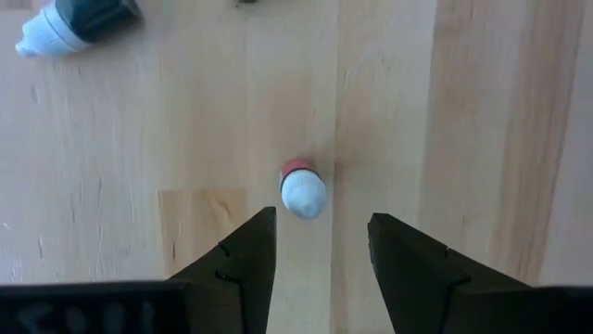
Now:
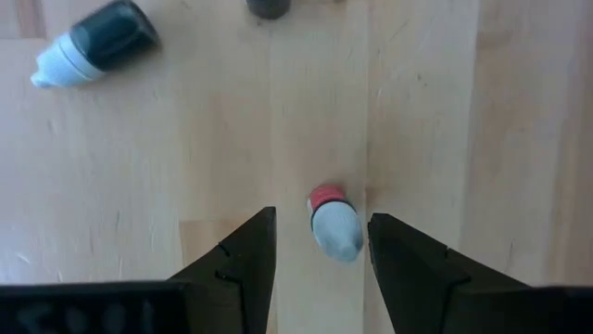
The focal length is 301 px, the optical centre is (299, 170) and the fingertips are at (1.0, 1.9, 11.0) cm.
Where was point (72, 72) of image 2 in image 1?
[58, 43]
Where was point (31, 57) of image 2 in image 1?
[17, 26]
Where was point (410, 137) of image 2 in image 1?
[374, 117]
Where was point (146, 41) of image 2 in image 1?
[129, 15]
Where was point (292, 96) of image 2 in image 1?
[267, 76]
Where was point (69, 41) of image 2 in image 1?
[55, 11]
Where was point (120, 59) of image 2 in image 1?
[105, 32]
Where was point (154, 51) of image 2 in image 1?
[136, 26]
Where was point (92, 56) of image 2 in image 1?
[76, 27]
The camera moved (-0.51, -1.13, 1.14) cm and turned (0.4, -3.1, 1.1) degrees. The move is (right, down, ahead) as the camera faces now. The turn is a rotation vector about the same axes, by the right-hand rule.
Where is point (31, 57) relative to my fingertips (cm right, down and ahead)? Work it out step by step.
Match in image 1: (17, 26)
Lens distortion: small
Corrected for the turn = (17, 26) rotated by (-0.4, 3.1, -1.1) degrees = (44, 40)
Parallax in y = 40 - 57 = -17 px
Pixels from centre = 40 - 170 = -130 px
Depth = (focal length × move down - pixels from centre × move ahead) / parallax = (301 × (-1.13) - (-130) × 1.14) / (-17) = (-340.13 - (-148.2)) / (-17) = -191.93 / (-17) = 11.3 cm
Right of the camera ≈ -10.2 cm
Down from the camera ≈ -4.3 cm
Offset = (right, down, depth) - fingertips = (-10.2, -4.3, 11.3) - (1.0, 1.9, 11.0) = (-11.2, -6.2, 0.3) cm
Between the fingers? no
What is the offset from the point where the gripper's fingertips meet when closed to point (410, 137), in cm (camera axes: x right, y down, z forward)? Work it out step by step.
Match in image 1: (374, 117)
Lens distortion: small
Corrected for the turn = (374, 117) rotated by (-0.4, 3.1, -1.1) degrees = (390, 117)
Parallax in x = 390 - 410 = -20 px
Pixels from centre = 390 - 299 = 91 px
Depth = (focal length × move right - pixels from centre × move ahead) / parallax = (301 × (-0.51) - 91 × 1.14) / (-20) = (-153.51 - 103.74) / (-20) = -257.25 / (-20) = 12.9 cm
Right of the camera = (x - centre x) × depth / focal length = (410 - 299) × 12.9 / 301 = 4.8 cm
Down from the camera = (y - centre y) × depth / focal length = (137 - 170) × 12.9 / 301 = -1.4 cm
Offset = (right, down, depth) - fingertips = (4.8, -1.4, 12.9) - (1.0, 1.9, 11.0) = (3.8, -3.3, 1.9) cm
Between the fingers? no
